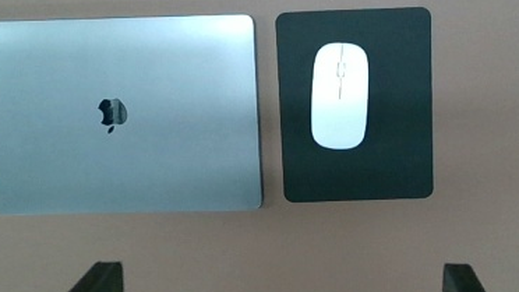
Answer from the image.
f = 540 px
How wide is the white mouse, so I know how far to open the claw? A rough figure will do. Say it as you would aloud.
Sixty millimetres
Distance between the silver laptop near (x=108, y=115) and the white mouse near (x=339, y=87) please
A rough figure will do. Say it as you would aloud.
Two hundred forty-nine millimetres
The white mouse — depth? A rough figure will do. Say it as you would aloud.
Five hundred seventy-eight millimetres
